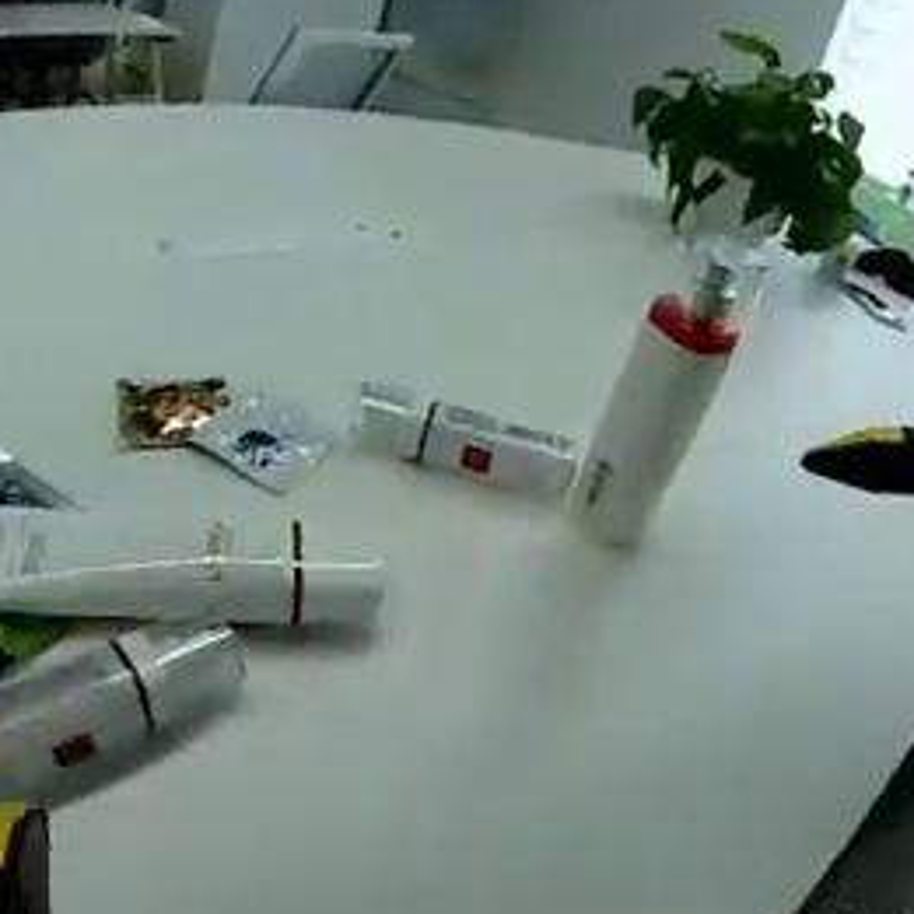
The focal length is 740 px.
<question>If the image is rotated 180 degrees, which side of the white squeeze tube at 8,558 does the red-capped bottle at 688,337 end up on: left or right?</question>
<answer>left</answer>
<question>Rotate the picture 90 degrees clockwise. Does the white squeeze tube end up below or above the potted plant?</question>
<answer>above</answer>
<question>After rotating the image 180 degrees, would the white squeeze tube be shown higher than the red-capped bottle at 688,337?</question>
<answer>yes</answer>
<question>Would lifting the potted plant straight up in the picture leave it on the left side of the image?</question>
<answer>no</answer>
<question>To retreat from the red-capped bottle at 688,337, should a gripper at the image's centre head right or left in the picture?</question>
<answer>left</answer>
